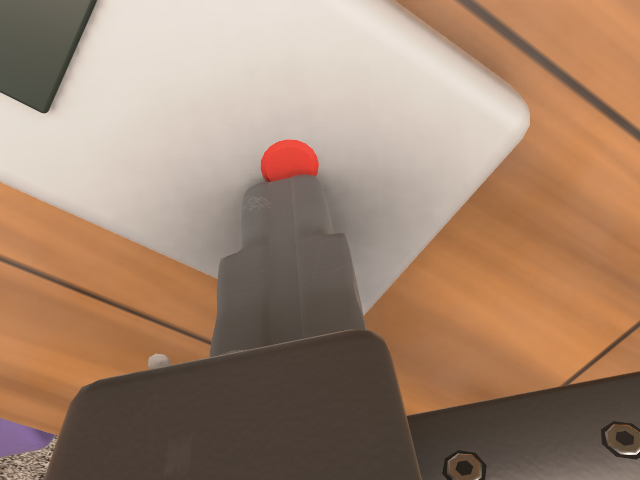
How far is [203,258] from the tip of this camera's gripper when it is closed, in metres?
0.027

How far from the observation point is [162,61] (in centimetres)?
13.2

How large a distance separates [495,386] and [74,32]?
0.198 meters

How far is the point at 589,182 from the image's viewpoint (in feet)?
0.616

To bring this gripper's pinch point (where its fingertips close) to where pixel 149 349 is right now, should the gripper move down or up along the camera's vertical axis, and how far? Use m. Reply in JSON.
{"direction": "down", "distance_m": 0.044}

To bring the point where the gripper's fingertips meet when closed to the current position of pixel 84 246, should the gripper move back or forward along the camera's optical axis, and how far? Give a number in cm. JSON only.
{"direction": "forward", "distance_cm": 2.9}

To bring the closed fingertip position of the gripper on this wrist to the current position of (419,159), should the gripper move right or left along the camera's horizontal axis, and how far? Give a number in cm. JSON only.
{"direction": "right", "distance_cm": 3.3}

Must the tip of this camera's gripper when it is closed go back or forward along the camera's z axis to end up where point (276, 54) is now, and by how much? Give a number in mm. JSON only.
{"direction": "back", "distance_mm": 25}

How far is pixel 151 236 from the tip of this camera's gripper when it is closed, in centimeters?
3.8

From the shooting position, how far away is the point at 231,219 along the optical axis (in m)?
0.157

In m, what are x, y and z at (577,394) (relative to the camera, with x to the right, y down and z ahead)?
(0.031, 0.018, 0.071)

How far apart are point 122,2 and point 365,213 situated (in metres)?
0.077

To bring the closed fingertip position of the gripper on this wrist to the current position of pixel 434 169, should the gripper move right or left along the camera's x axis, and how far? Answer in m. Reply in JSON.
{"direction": "right", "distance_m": 0.037}

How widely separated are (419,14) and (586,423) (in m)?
0.118

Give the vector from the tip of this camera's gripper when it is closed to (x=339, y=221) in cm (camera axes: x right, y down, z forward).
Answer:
(1.3, 0.0, 0.2)

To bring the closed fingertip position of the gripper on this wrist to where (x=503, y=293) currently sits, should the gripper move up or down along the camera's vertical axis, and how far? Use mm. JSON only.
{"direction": "down", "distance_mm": 24}

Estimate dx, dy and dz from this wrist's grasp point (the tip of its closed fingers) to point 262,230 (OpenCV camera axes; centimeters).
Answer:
(-0.5, 0.2, -2.7)

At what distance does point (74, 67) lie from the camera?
0.132m

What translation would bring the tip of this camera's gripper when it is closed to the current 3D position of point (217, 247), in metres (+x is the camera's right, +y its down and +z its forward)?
(-0.020, 0.007, 0.004)

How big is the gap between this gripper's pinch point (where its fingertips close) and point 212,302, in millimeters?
60
